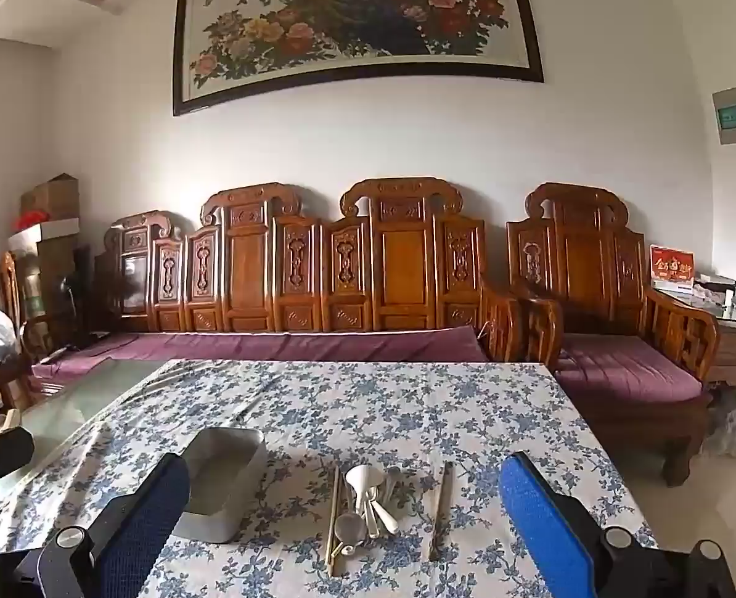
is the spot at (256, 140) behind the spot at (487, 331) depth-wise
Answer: Yes
